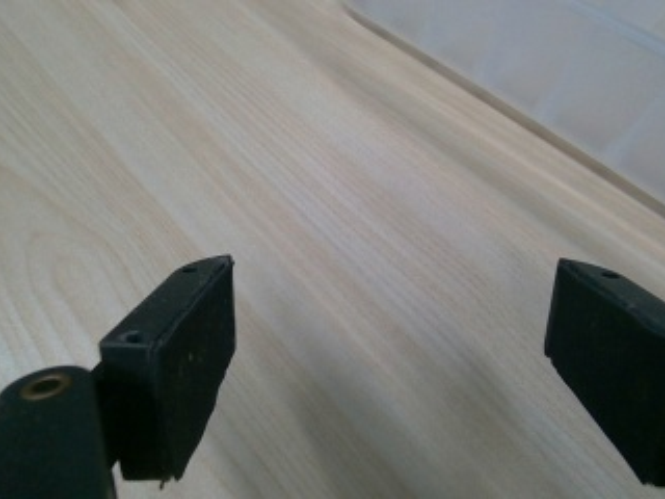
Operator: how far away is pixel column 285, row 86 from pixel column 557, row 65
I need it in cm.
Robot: about 9.4 centimetres
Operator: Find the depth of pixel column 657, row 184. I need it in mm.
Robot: about 131 millimetres
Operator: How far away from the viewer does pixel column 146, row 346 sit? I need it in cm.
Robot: about 6.2 centimetres
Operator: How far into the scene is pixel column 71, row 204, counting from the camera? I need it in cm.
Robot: about 15.3 centimetres
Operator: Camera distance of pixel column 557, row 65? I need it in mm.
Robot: about 127 millimetres
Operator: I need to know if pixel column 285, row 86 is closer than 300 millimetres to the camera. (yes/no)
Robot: yes
